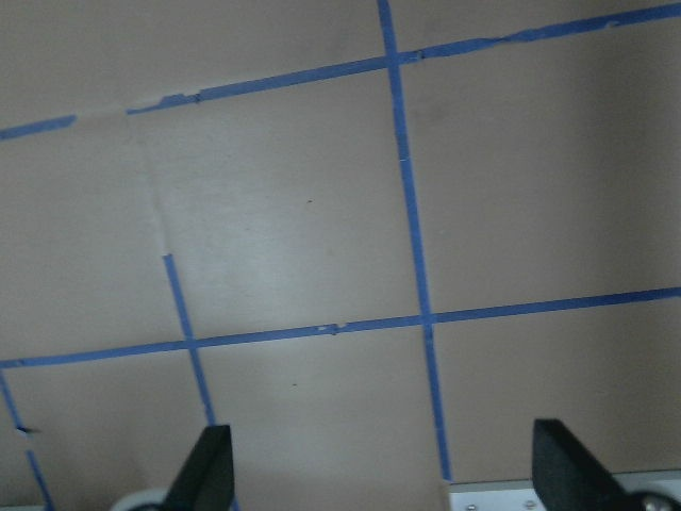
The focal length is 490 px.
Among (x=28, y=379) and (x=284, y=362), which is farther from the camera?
(x=28, y=379)

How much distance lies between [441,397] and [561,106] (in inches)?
11.73

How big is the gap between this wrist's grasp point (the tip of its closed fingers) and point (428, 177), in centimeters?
32.5

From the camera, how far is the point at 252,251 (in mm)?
500

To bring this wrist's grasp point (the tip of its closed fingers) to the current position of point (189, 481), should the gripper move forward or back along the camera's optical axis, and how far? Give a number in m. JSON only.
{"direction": "back", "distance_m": 0.045}

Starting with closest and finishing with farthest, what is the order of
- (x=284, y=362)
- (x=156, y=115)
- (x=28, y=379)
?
(x=156, y=115)
(x=284, y=362)
(x=28, y=379)

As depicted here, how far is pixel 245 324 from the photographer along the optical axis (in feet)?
1.72

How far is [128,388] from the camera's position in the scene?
1.878 feet

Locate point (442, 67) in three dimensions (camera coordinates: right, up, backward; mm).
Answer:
(85, 161, -425)

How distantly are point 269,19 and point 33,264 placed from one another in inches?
14.67

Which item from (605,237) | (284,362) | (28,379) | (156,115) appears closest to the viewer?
(605,237)

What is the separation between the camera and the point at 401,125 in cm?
44.3

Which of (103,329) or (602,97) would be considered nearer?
(602,97)

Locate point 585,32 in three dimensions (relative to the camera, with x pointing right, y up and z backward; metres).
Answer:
(0.197, 0.181, -0.400)

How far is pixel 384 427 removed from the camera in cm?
52.9

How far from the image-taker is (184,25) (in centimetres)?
45.1

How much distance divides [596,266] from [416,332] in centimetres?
17.6

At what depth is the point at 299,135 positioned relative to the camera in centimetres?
46.1

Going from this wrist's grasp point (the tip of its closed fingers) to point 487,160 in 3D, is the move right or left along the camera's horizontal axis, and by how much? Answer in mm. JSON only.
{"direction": "right", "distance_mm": 117}

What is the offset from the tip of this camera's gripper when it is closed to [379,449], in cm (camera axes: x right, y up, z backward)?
(2.8, -15.3, -37.7)

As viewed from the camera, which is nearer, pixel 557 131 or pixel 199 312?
pixel 557 131

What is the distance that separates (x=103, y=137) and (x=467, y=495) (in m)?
0.53

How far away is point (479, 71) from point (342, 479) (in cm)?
44.5

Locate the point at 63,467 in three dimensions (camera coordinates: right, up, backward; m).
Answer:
(-0.353, -0.269, -0.623)

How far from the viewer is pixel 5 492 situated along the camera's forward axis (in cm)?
65.3

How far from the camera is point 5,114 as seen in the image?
50.7 centimetres

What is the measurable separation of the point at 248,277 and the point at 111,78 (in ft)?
0.77
